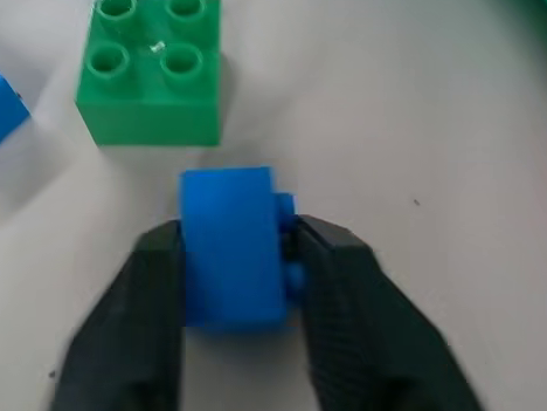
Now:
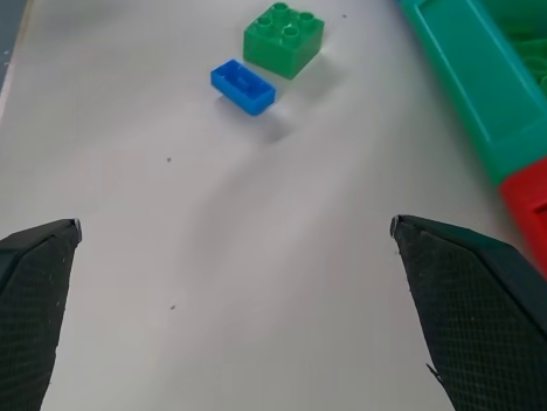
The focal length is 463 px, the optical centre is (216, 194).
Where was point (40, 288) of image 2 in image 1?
on the gripper
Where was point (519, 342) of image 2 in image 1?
on the gripper
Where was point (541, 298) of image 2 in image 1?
on the gripper
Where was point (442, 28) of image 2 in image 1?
out of view
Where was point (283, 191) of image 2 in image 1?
hidden
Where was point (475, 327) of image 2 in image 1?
on the gripper
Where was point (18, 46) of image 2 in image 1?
out of view
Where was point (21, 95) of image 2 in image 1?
out of view
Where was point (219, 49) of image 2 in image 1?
out of view
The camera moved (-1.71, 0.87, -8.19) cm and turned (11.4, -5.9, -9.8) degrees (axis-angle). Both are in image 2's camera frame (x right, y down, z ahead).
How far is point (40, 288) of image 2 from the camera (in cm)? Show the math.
Same point in image 1: it moves with the camera, so can't triangulate
Depth by eye: about 8.0 cm
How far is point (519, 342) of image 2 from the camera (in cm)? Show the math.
Same point in image 1: it moves with the camera, so can't triangulate
Depth by eye: about 6.3 cm
